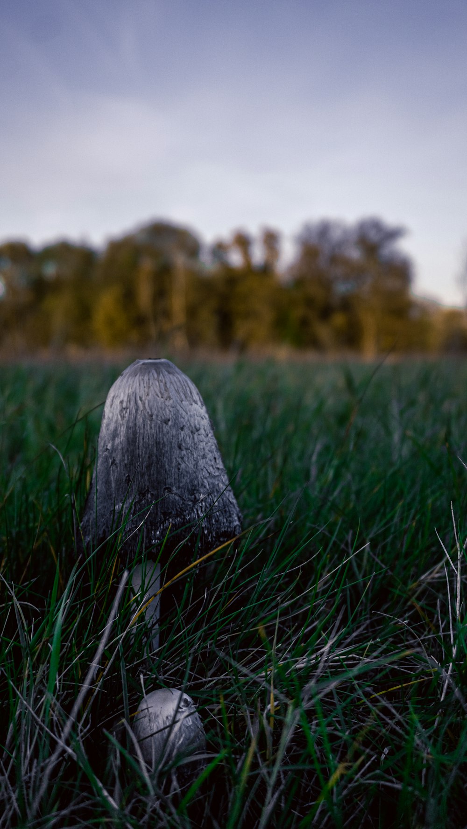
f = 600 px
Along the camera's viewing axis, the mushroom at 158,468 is 21 cm out.
